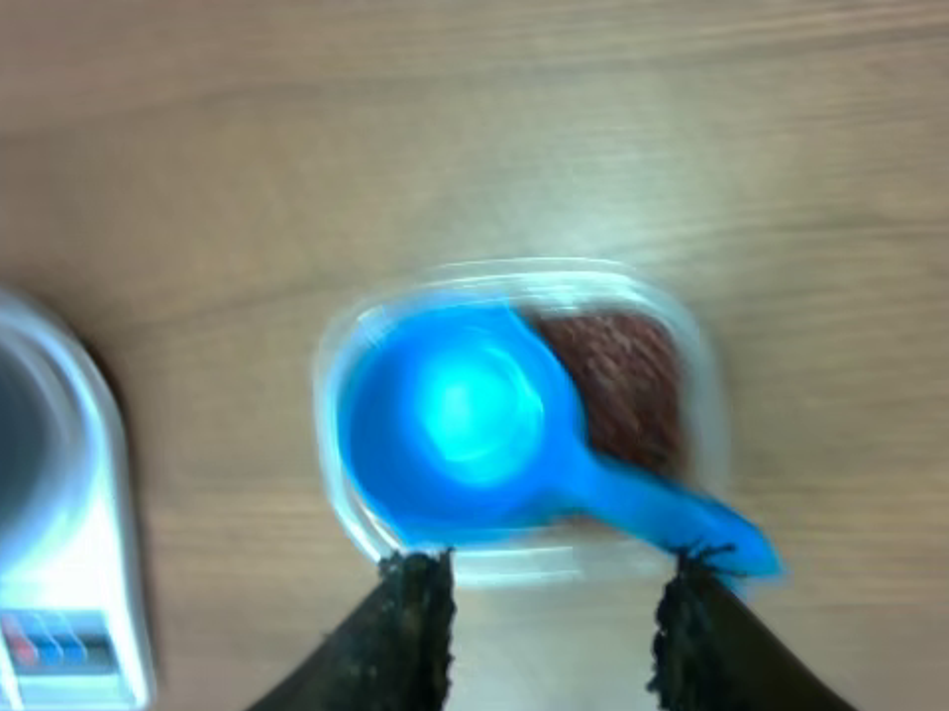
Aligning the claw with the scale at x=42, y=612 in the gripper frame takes 280 millimeters left and 195 millimeters down.
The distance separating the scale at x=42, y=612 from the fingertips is 385 millimeters.
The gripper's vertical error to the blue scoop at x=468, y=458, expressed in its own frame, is 84 millimeters down.
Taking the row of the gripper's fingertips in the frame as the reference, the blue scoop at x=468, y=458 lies above it.
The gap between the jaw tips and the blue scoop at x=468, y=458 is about 185 millimeters.
